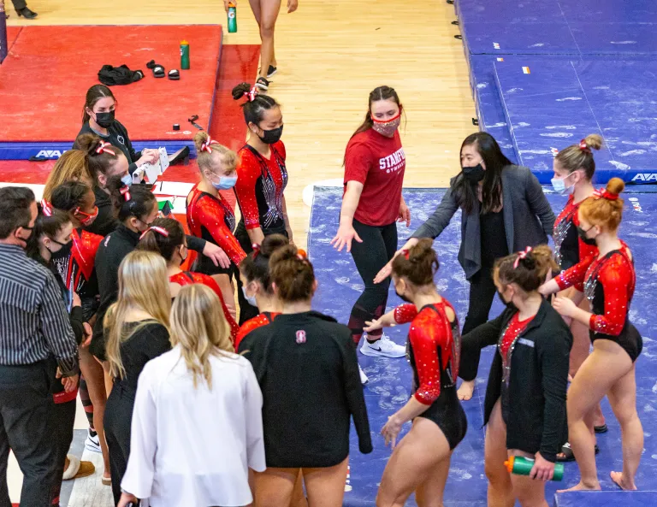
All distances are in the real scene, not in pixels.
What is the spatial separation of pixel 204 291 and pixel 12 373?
1.39m

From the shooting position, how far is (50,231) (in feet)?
24.3

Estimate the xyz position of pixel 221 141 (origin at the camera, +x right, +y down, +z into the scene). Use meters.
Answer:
(-0.98, -1.03, 16.08)

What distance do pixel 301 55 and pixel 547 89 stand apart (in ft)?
15.2

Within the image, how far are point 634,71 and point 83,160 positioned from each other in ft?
30.7

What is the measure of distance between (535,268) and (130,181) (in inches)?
125

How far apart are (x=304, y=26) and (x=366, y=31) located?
2.93 ft

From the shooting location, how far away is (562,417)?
6527 mm

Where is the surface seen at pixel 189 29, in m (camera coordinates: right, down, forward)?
(-1.58, -2.55, 20.00)

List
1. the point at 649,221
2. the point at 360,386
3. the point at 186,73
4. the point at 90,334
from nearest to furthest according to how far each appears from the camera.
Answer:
the point at 360,386 < the point at 90,334 < the point at 649,221 < the point at 186,73

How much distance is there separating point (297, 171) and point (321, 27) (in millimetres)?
6821

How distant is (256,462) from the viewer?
6391 millimetres

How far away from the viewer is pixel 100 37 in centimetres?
1950

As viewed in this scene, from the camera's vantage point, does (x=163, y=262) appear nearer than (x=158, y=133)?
Yes

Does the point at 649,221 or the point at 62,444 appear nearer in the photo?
the point at 62,444

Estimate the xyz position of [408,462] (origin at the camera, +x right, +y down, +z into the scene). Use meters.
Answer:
(0.31, 0.80, 6.73)

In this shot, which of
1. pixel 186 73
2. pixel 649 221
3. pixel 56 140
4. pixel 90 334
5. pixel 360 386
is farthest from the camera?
pixel 186 73

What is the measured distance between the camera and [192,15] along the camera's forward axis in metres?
21.9

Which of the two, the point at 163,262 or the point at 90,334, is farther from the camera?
the point at 90,334

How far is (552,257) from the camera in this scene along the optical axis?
268 inches

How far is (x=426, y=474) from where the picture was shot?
6.89 meters

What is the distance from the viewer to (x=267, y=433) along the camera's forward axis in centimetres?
645

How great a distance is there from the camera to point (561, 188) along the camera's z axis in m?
8.43
